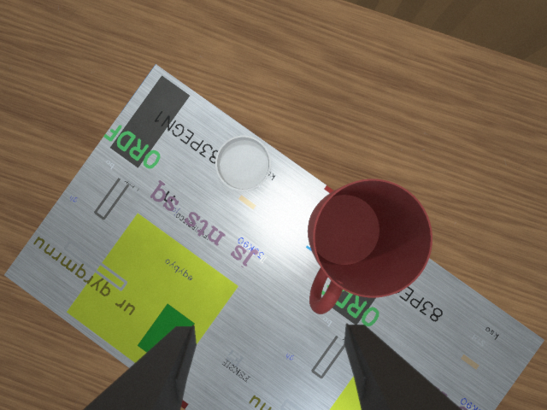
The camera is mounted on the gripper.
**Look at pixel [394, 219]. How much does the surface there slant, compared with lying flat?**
about 86°

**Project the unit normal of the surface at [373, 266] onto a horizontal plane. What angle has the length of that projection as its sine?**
about 85°

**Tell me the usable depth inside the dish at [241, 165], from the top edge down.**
about 0.8cm

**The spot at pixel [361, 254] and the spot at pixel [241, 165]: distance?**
about 14.1cm

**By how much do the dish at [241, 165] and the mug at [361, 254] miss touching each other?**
about 5.2cm

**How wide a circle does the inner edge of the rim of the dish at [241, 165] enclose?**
about 4.9cm

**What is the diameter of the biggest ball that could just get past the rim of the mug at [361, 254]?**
about 7.5cm

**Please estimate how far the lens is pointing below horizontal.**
about 88°

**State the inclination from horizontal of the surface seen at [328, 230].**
about 0°

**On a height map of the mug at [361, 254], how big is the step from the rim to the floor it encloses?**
about 9.3cm

